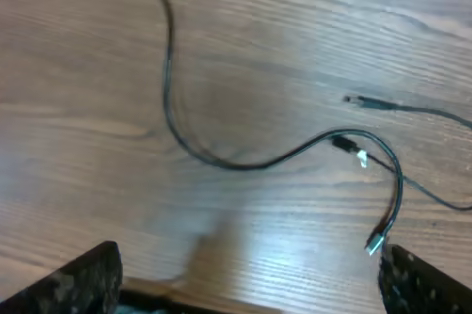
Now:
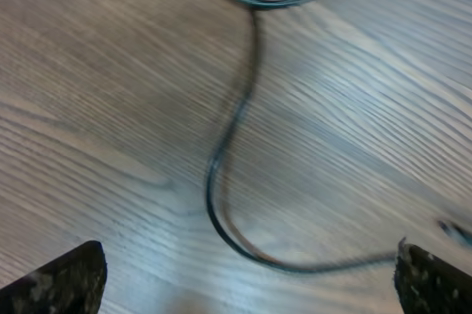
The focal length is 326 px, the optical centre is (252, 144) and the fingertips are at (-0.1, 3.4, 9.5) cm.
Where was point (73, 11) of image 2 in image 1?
[48, 35]
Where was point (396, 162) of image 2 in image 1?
[300, 65]
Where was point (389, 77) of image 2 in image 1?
[271, 5]
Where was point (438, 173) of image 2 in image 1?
[333, 62]
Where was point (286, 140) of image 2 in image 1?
[215, 74]
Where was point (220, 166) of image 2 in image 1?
[178, 108]
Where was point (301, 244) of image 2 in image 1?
[255, 147]
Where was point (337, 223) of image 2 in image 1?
[273, 123]
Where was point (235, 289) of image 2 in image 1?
[222, 196]
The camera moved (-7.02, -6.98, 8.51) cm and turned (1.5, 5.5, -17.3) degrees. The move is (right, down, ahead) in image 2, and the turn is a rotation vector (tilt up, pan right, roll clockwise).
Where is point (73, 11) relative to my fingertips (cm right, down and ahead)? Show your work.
Same point in image 1: (48, 35)
Lens distortion: small
Without the rotation = (48, 35) rotated by (-1.5, -5.5, 17.3) degrees = (49, -25)
Parallax in y = -25 - 11 = -36 px
Pixels from centre = -25 - 144 = -169 px
Depth = (focal length * move down - pixels from centre * move ahead) / parallax = (326 * (-6.98) - (-169) * 8.51) / (-36) = (-2275.48 - (-1438.19)) / (-36) = -837.29 / (-36) = 23.3 cm
Right of the camera ~ -13.0 cm
Down from the camera ~ -9.6 cm
From the fingertips = (right, down, depth) - fingertips = (-13.0, -9.6, 23.3) - (-0.1, 3.4, 9.5) = (-12.9, -13.0, 13.8) cm
Between the fingers? no
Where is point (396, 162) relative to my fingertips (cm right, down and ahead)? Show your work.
Same point in image 1: (300, 65)
Lens distortion: small
Without the rotation = (300, 65) rotated by (-1.5, -5.5, 17.3) degrees = (288, 88)
Parallax in x = 288 - 396 = -108 px
Pixels from centre = 288 - 252 = 36 px
Depth = (focal length * move right - pixels from centre * move ahead) / parallax = (326 * (-7.02) - 36 * 8.51) / (-108) = (-2288.52 - 306.36) / (-108) = -2594.88 / (-108) = 24.0 cm
Right of the camera = (x - centre x) * depth / focal length = (396 - 252) * 24.0 / 326 = 10.6 cm
Down from the camera = (y - centre y) * depth / focal length = (162 - 144) * 24.0 / 326 = 1.3 cm
From the fingertips = (right, down, depth) - fingertips = (10.6, 1.3, 24.0) - (-0.1, 3.4, 9.5) = (10.7, -2.1, 14.5) cm
Between the fingers? no
